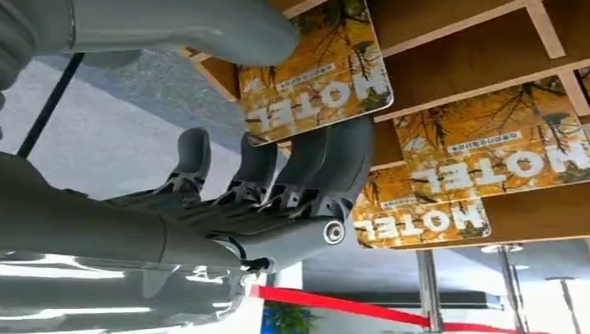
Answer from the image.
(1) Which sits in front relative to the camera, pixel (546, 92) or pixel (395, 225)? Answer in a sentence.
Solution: Between pixel (546, 92) and pixel (395, 225), the one closer to the camera is pixel (546, 92).
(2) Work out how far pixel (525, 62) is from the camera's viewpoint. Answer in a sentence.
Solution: The range from the camera to pixel (525, 62) is 11.5cm.
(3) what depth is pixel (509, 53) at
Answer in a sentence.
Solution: Pixel (509, 53) lies at roughly 11.9cm from the camera.
